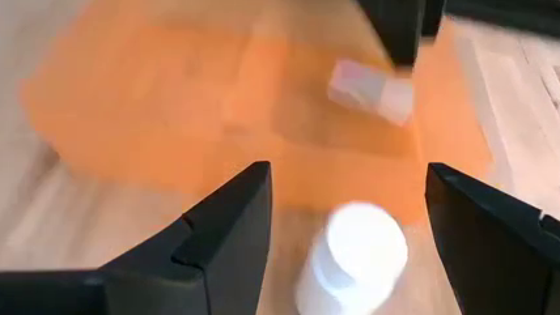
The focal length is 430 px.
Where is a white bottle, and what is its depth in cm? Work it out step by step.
Position in the image: (355, 252)
Opposite edges: (311, 248), (389, 295)
Size in pixels = √((389 - 311)² + (295 - 248)²) = 91 px
Real size ≈ 4.0 cm
Distance from the camera = focal length · real size / size in pixels = 430 · 4.0 / 91 = 18.9 cm
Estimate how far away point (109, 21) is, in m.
0.30
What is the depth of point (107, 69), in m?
0.31
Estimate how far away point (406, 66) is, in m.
0.24
